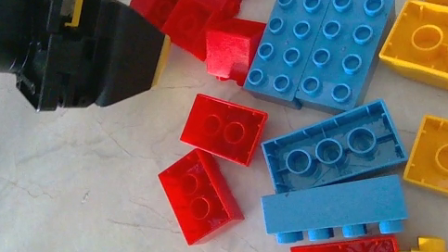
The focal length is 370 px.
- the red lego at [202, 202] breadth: 0.035 m.
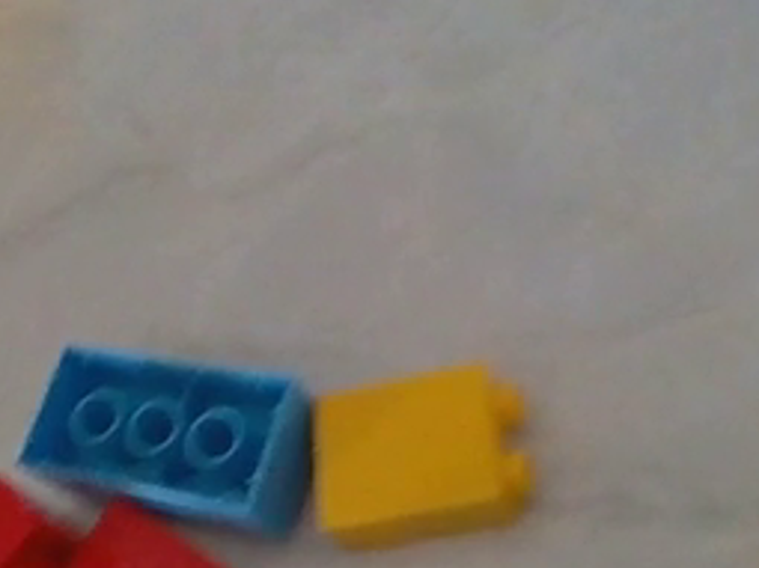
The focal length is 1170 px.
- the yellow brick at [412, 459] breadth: 0.039 m.
